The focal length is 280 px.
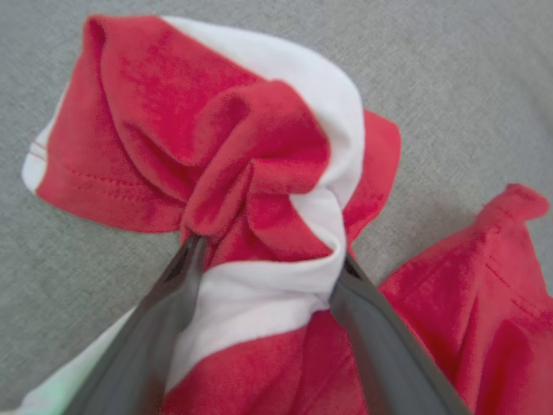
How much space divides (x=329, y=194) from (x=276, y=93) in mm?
32

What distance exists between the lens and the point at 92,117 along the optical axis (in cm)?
8.1

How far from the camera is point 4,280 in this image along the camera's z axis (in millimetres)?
83

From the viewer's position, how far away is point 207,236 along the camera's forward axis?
93mm

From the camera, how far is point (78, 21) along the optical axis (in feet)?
0.419

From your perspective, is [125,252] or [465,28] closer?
[125,252]

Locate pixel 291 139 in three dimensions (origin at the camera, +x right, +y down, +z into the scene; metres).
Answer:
(0.004, -0.019, 0.081)

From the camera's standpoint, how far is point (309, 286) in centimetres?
8.5

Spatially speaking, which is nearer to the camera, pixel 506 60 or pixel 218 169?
pixel 218 169

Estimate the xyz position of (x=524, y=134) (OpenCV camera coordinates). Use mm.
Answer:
(154, -45, 181)

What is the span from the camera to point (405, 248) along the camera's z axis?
0.127 m

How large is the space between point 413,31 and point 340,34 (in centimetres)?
5.6

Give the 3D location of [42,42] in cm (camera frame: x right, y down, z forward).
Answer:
(-10.7, -7.6, 11.9)

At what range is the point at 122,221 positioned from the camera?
0.314 ft

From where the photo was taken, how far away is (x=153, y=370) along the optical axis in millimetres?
61

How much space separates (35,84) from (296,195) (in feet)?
0.399

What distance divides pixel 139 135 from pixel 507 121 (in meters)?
0.210

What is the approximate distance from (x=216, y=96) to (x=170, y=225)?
0.157ft

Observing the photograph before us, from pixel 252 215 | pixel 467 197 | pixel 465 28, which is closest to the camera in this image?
pixel 252 215

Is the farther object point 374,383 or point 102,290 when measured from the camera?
point 102,290

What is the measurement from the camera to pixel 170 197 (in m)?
0.097

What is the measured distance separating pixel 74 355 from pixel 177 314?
0.138 ft

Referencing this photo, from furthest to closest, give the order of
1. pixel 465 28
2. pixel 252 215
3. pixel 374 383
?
pixel 465 28, pixel 252 215, pixel 374 383
